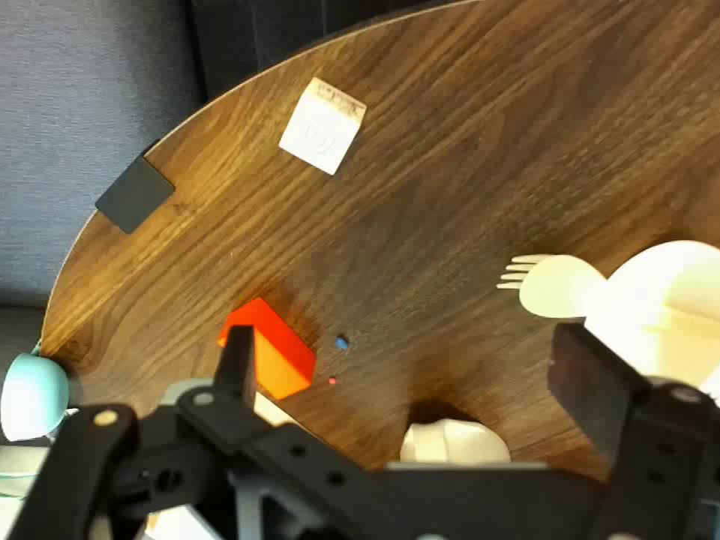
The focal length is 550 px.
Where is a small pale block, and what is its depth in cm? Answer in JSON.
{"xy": [323, 126], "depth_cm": 26.6}
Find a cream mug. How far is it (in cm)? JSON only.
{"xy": [457, 442], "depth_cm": 35.0}
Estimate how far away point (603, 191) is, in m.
0.295
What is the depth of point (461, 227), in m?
0.317
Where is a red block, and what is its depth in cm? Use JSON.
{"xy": [277, 352], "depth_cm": 33.8}
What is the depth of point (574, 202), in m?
0.301
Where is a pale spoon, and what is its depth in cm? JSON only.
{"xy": [558, 286], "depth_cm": 32.5}
